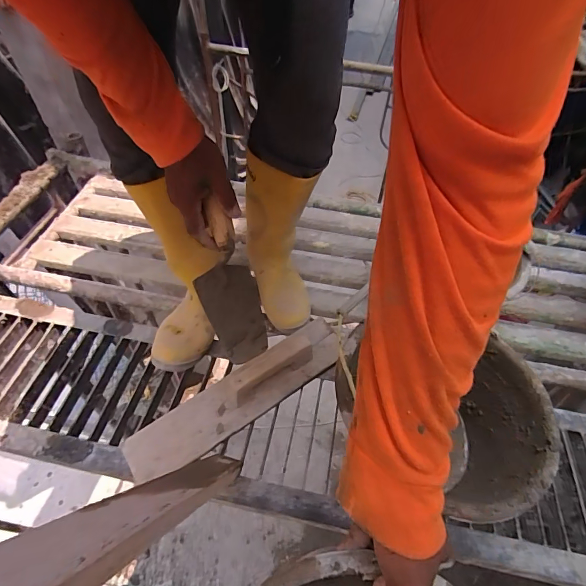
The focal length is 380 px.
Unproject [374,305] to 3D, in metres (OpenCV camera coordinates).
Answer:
(0.062, 0.009, 0.290)

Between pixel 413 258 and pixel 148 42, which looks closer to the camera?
pixel 413 258

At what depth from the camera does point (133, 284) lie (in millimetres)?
901

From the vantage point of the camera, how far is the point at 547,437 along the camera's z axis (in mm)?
470

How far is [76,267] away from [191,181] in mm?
567

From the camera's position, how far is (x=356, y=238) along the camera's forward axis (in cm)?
99.5

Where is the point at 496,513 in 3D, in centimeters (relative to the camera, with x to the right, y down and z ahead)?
(22.2, 24.2, 41.4)

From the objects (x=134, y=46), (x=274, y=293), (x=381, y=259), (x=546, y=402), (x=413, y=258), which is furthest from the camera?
(x=274, y=293)

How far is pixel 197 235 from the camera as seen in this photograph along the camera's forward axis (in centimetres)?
48.2

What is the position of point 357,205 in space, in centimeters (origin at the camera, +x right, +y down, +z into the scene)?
(18.7, -25.1, 108.8)

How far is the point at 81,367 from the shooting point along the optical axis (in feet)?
2.35

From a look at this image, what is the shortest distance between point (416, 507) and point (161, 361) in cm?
49.2

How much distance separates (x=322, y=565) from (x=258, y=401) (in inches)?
12.80

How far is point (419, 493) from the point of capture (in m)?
0.28

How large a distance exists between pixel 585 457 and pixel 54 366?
38.27 inches

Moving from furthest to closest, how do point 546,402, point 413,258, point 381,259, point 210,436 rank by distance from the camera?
point 210,436, point 546,402, point 381,259, point 413,258

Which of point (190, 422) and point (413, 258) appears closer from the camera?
point (413, 258)

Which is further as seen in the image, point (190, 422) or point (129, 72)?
point (190, 422)

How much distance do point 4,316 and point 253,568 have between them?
2047 millimetres

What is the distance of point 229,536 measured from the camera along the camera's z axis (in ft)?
7.24

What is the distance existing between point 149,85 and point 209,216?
0.528ft

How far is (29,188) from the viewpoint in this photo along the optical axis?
1.04 meters

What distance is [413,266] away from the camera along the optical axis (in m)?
0.25
